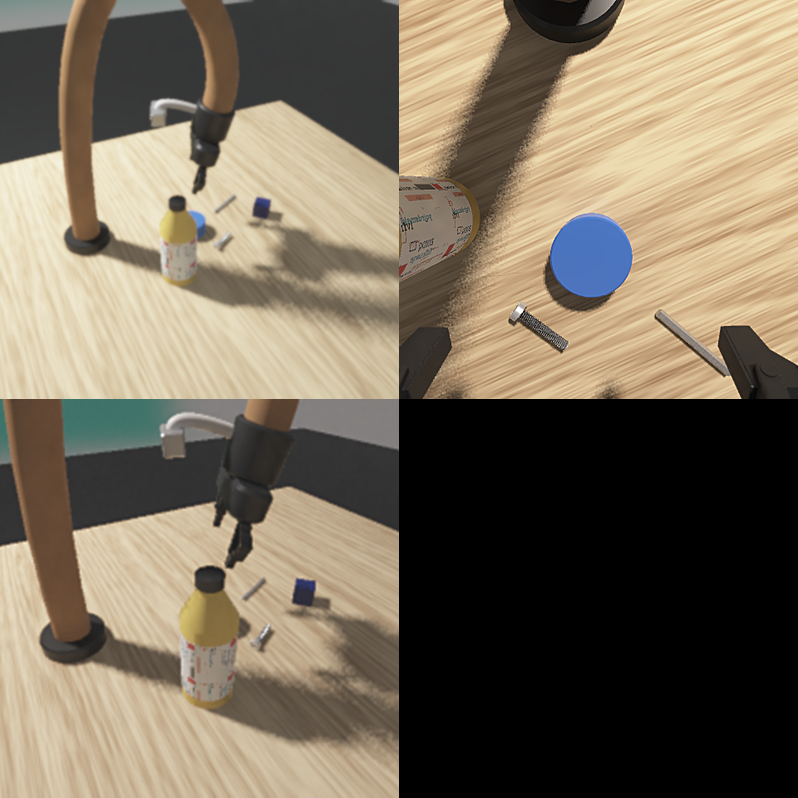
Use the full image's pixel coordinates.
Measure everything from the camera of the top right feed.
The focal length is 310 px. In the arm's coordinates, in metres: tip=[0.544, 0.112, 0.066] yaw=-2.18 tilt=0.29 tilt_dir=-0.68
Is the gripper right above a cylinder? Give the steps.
Cylinder: pixel (591, 255)
Where the gripper would land: (590, 262)
Error right in the picture ≈ 0.001 m
Error up in the picture ≈ 0.006 m
Picture right, in the arm's axes = (cos(yaw), sin(yaw)) = (cos(-2.18), sin(-2.18)) = (-0.572, -0.820)
Picture up, in the arm's axes = (-sin(yaw), cos(yaw)) = (0.820, -0.572)
Move = error right × picture right + error up × picture up = 0.001 × (-0.572, -0.820) + 0.006 × (0.820, -0.572) = (0.004, -0.004) m
Goal = tip + move = (0.544, 0.112) + (0.004, -0.004) = (0.548, 0.108) m
Length of the move = √(0.004² + (-0.004)²) = 0.006 m
Lined up (within 0.02 m)? 0.006 < 0.02, so yes
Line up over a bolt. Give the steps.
Bolt: pixel (538, 325)
Where the gripper would land: (590, 262)
Error right in the picture ≈ -0.041 m
Error up in the picture ≈ -0.053 m
Picture right, in the arm's axes = (cos(yaw), sin(yaw)) = (cos(-2.18), sin(-2.18)) = (-0.572, -0.820)
Picture up, in the arm's axes = (-sin(yaw), cos(yaw)) = (0.820, -0.572)
Move = error right × picture right + error up × picture up = -0.041 × (-0.572, -0.820) + (-0.053) × (0.820, -0.572) = (-0.020, 0.064) m
Goal = tip + move = (0.544, 0.112) + (-0.020, 0.064) = (0.524, 0.176) m
Length of the move = √((-0.020)² + 0.064²) = 0.067 m
Already lined up (within 0.02 m)? 0.067 ≥ 0.02, so no
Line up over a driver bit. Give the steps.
Driver bit: pixel (692, 341)
Where the gripper would land: (590, 262)
Error right in the picture ≈ 0.082 m
Error up in the picture ≈ -0.071 m
Picture right, in the arm's axes = (cos(yaw), sin(yaw)) = (cos(-2.18), sin(-2.18)) = (-0.572, -0.820)
Picture up, in the arm's axes = (-sin(yaw), cos(yaw)) = (0.820, -0.572)
Move = error right × picture right + error up × picture up = 0.082 × (-0.572, -0.820) + (-0.071) × (0.820, -0.572) = (-0.105, -0.027) m
Goal = tip + move = (0.544, 0.112) + (-0.105, -0.027) = (0.439, 0.085) m
Length of the move = √((-0.105)² + (-0.027)²) = 0.108 m
Already lined up (within 0.02 m)? 0.108 ≥ 0.02, so no
